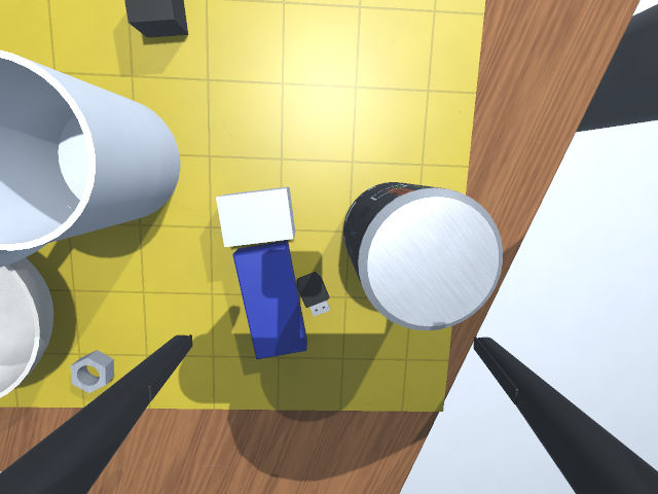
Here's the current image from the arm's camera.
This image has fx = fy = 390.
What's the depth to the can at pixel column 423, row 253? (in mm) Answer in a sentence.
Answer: From where the picture was taken, the can at pixel column 423, row 253 is about 193 millimetres away.
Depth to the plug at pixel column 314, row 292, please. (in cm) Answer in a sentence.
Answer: The plug at pixel column 314, row 292 has a depth from the camera of 30.2 centimetres.
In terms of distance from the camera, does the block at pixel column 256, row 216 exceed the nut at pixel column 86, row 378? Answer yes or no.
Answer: no
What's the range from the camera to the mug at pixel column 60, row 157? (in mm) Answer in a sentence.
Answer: The mug at pixel column 60, row 157 lies at roughly 279 millimetres from the camera.
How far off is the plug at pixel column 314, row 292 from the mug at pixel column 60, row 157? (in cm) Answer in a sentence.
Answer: As the crow flies, the mug at pixel column 60, row 157 to the plug at pixel column 314, row 292 is 20.6 centimetres.
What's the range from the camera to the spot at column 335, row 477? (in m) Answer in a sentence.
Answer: The camera is separated from the spot at column 335, row 477 by 0.343 metres.
